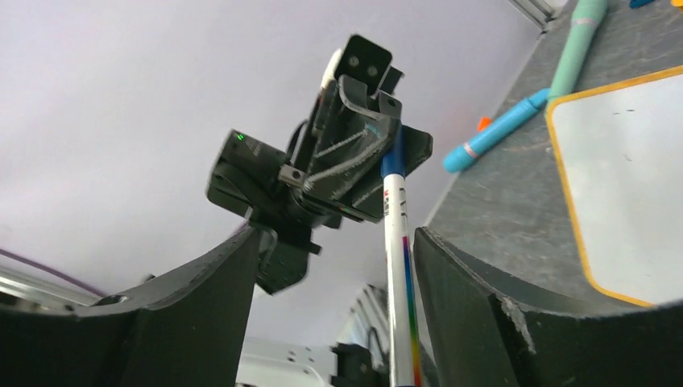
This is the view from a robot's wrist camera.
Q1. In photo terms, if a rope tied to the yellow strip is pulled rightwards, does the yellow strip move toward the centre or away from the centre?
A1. away from the centre

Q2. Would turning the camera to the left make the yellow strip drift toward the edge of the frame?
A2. yes

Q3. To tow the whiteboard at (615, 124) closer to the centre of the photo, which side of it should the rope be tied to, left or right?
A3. left

